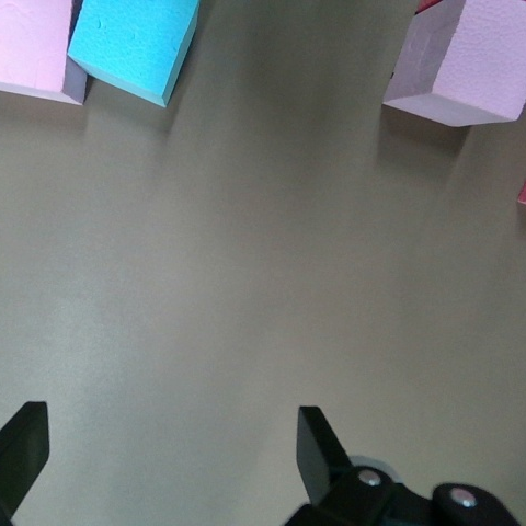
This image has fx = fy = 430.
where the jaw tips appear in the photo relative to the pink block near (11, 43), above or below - Below.
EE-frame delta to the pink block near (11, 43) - Left 9.7 centimetres, then up 18.2 centimetres, then forward 9.0 centimetres.
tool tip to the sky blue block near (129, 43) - 20.6 centimetres.
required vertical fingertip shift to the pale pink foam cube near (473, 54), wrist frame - Up 17.9 centimetres.
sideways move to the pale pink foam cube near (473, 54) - Right 17.0 centimetres.
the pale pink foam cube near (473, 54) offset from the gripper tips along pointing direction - 9.8 centimetres.
